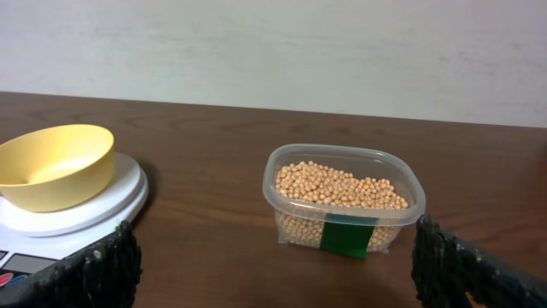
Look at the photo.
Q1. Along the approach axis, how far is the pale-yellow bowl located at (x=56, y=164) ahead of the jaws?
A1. 21.9 centimeters

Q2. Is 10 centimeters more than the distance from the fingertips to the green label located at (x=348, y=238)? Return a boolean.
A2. False

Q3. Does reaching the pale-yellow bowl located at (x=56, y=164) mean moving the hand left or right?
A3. Left

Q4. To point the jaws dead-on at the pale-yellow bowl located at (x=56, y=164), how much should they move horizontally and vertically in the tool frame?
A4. 25.7 centimeters left, 7.8 centimeters down

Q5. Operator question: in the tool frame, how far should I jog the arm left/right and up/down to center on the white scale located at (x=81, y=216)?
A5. 19.0 centimeters left, 10.1 centimeters down

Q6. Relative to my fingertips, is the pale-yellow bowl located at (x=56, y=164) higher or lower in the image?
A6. Higher

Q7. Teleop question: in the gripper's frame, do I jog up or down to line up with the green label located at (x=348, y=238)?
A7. Down

